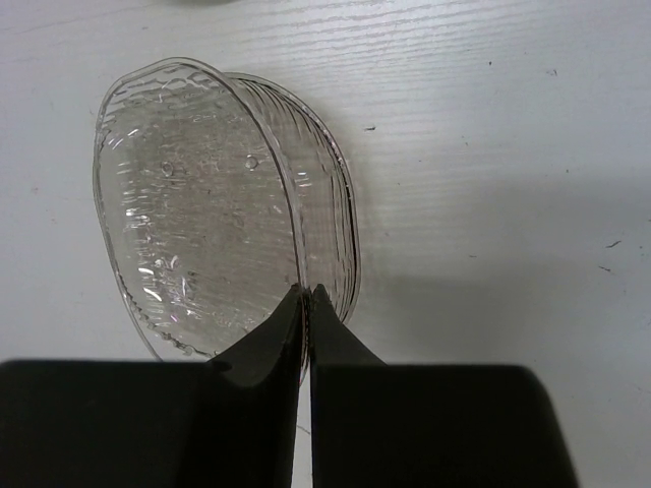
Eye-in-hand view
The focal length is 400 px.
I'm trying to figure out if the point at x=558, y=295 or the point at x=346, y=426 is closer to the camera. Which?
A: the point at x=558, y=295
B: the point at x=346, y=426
B: the point at x=346, y=426

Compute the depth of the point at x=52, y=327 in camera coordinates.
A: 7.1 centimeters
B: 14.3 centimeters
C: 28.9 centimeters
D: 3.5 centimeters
C: 28.9 centimeters

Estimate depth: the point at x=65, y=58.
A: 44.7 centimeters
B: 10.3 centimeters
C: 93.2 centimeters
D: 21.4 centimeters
D: 21.4 centimeters

